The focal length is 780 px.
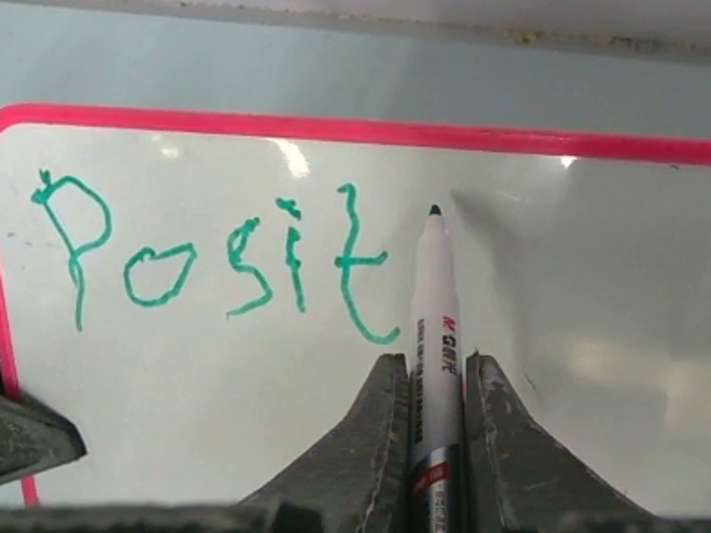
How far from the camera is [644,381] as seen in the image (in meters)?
0.197

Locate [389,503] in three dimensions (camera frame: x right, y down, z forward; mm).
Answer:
(4, 24, 79)

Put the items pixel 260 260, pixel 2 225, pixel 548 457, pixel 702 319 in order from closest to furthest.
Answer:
pixel 548 457, pixel 702 319, pixel 260 260, pixel 2 225

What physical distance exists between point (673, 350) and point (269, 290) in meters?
0.114

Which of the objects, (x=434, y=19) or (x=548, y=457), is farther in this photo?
(x=434, y=19)

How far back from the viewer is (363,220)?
0.214 meters

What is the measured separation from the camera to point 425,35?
57.8cm

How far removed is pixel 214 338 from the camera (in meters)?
0.243

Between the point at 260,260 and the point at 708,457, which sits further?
the point at 260,260

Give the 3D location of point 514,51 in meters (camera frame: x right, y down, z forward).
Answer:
(0.113, -0.152, 0.545)

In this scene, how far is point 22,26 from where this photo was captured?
2.325 feet

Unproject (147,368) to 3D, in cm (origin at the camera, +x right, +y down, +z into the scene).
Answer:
(-6.5, 3.3, 25.6)

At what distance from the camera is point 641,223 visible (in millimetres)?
187

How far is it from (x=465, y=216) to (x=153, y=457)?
137 millimetres

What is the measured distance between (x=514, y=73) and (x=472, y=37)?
0.054 meters

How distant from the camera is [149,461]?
0.874 feet

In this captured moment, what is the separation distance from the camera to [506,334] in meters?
0.207

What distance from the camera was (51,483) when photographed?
287 mm

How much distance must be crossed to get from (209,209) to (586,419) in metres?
0.122

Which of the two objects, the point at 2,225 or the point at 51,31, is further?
the point at 51,31

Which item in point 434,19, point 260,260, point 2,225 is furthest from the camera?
point 434,19

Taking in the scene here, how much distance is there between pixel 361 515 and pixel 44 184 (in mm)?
204

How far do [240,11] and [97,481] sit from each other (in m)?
0.464
